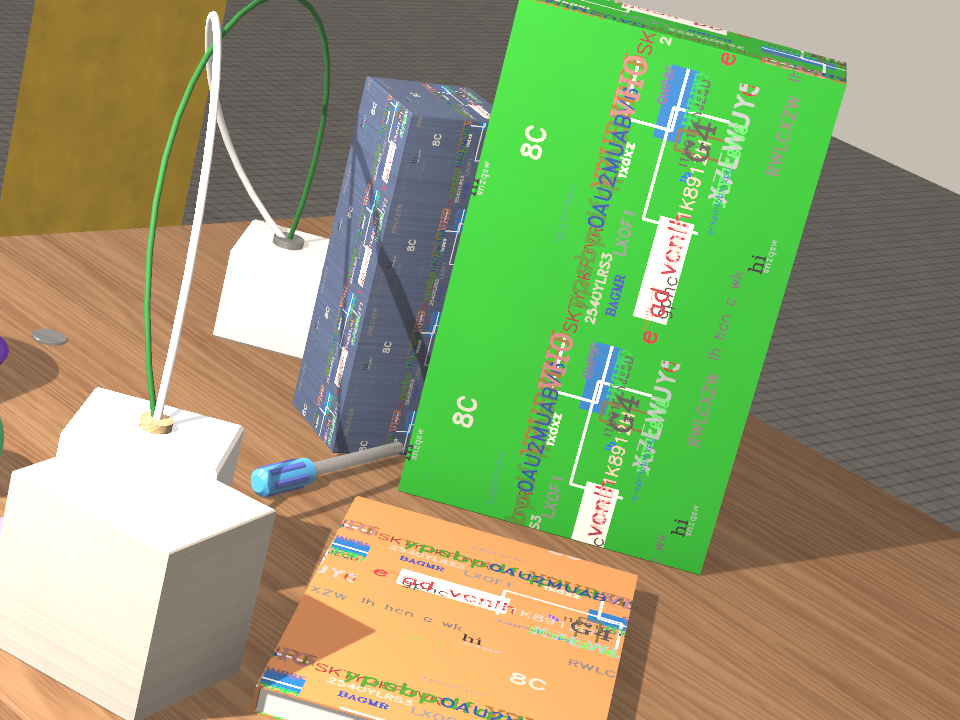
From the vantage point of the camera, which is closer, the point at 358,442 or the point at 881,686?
the point at 881,686

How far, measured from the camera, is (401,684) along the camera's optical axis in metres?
1.202

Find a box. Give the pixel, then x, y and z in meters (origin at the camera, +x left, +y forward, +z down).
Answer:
(620,275), at (-0.080, 1.392, -0.048)

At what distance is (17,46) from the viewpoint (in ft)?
18.237

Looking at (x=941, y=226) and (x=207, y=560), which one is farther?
(x=941, y=226)

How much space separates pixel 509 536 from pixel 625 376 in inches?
4.63

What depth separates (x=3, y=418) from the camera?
4.654 feet

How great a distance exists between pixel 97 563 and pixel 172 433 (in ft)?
0.476

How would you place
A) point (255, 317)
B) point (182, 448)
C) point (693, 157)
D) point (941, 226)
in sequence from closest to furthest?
point (182, 448) < point (693, 157) < point (255, 317) < point (941, 226)

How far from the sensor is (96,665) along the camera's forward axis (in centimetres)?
114.1

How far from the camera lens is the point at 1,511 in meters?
1.308

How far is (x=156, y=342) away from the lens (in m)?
1.583

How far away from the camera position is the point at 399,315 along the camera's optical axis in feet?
4.799

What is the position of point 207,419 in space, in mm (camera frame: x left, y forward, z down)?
(144, 1289, 32)

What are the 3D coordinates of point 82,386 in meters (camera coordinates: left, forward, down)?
(0.243, 1.489, 0.016)

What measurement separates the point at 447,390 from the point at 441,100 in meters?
0.174

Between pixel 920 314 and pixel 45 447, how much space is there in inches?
160.46

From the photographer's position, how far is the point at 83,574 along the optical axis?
1135mm
